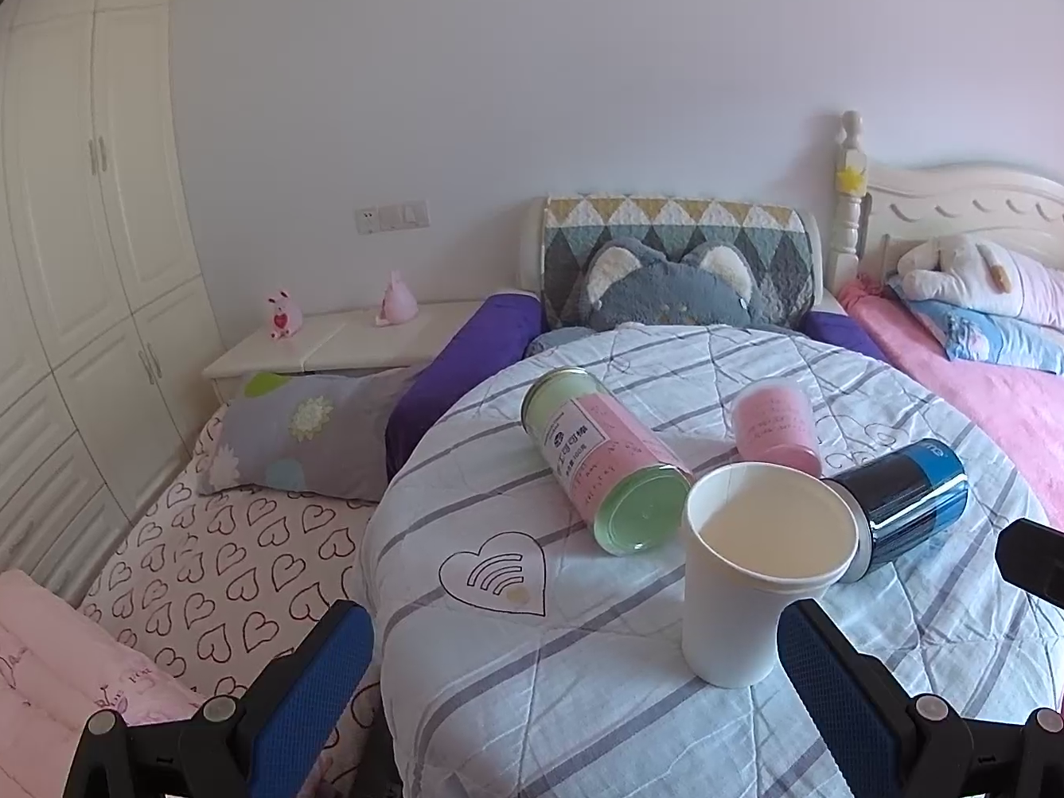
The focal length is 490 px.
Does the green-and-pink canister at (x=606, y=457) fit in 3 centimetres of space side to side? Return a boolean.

False

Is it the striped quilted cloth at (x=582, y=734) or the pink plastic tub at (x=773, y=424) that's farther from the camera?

The pink plastic tub.

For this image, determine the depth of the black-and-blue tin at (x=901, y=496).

23.5 centimetres.

